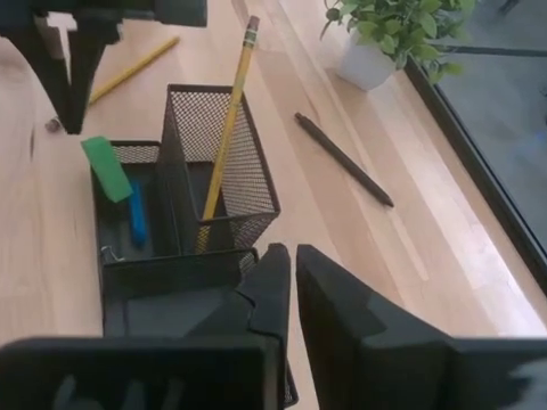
Relative move from jaws to the loose pencil seen at 133,70? Answer in inches.
=> The loose pencil seen at 133,70 is 5 inches left, 2 inches up and 11 inches forward.
